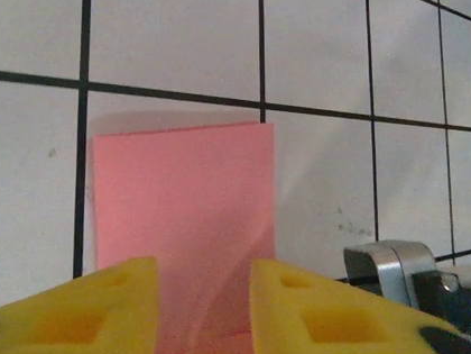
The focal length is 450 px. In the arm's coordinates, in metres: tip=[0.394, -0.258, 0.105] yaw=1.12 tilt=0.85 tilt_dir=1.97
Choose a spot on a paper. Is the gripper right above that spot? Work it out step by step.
Paper: at (183, 217)
Going straight down, the gripper lands at: (52, 235)
Error right in the image ≈ 0.059 m
Error up in the image ≈ 0.004 m
Image right, in the arm's axes = (cos(yaw), sin(yaw)) = (cos(1.12), sin(1.12)) = (0.436, 0.900)
Image up, in the arm's axes = (-sin(yaw), cos(yaw)) = (-0.900, 0.436)
Move = error right * image right + error up * image up = 0.059 * (0.436, 0.900) + 0.004 * (-0.900, 0.436) = (0.022, 0.055) m
New position = tip + move = (0.394, -0.258) + (0.022, 0.055) = (0.416, -0.203) m
Length of the move = sqrt(0.022^2 + 0.055^2) = 0.059 m
Lined up (within 0.02 m)? 0.059 >= 0.02, so no
